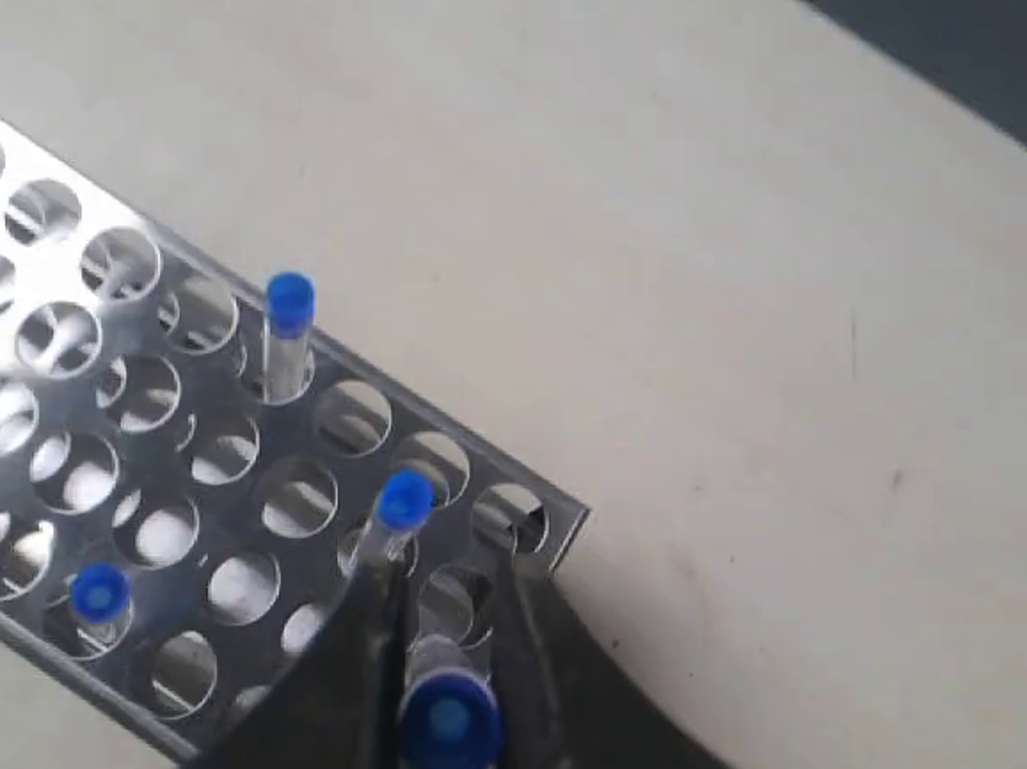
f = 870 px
The blue-capped tube @ (x=290, y=299) — how wide is it in reality (meters)?
-> 0.012m.
How far is the blue-capped tube @ (x=290, y=299) from me, looking through this camera?
1: 0.134m
2: 0.214m
-> 2
